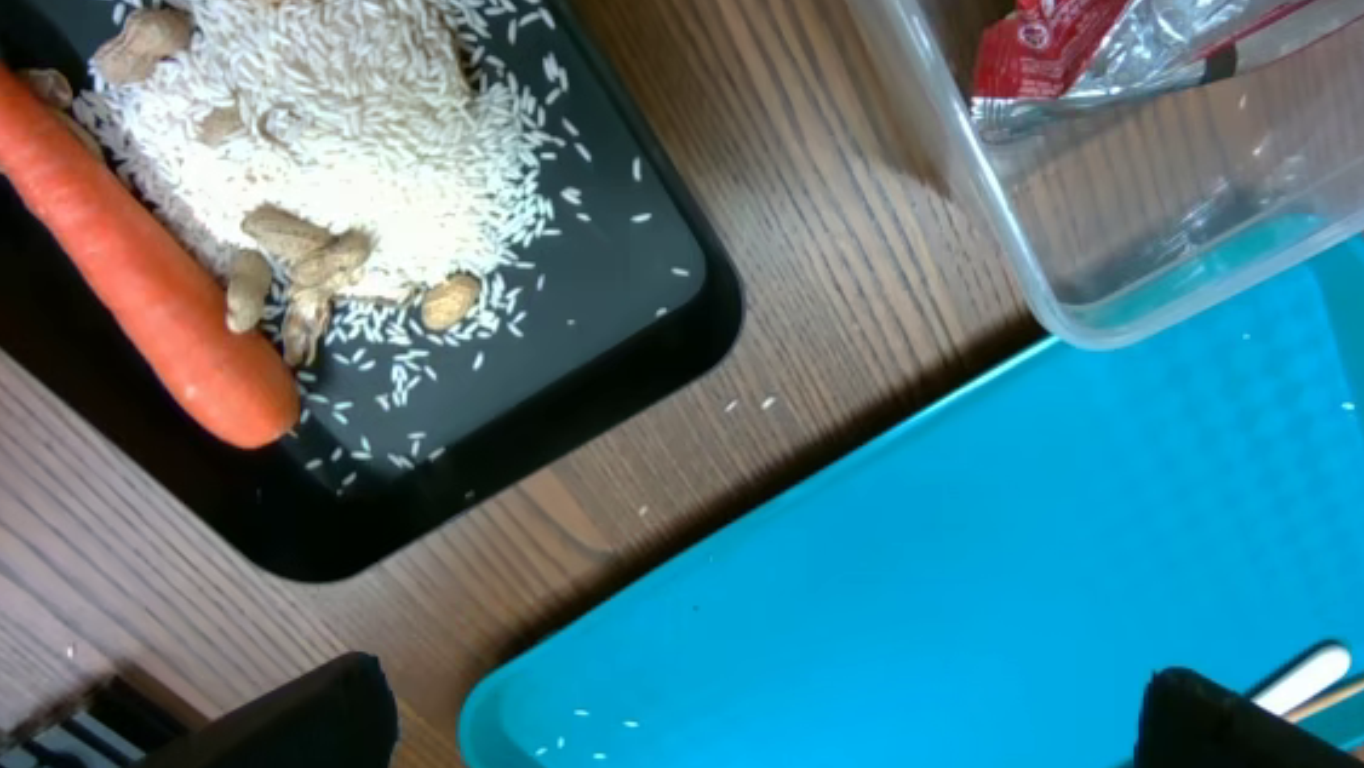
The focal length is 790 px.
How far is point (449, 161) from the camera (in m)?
0.238
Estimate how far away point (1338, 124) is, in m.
0.272
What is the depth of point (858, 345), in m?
0.291
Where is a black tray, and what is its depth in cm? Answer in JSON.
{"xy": [628, 323], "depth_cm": 27.6}
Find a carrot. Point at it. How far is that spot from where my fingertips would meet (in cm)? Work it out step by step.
Where the fingertips would meet: at (760, 696), depth ~ 9.5 cm
Carrot: at (224, 376), depth ~ 24.0 cm
Forward = object depth - fingertip depth = 24.0 - 9.5 = 14.5 cm
Right of the fingertips ~ -16.6 cm
Down from the fingertips ~ -4.7 cm
Straight-line distance = sqrt(forward**2 + right**2 + down**2) = sqrt(14.5**2 + (-16.6)**2 + (-4.7)**2) = 22.5 cm
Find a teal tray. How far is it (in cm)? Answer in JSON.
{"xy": [854, 684], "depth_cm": 36.4}
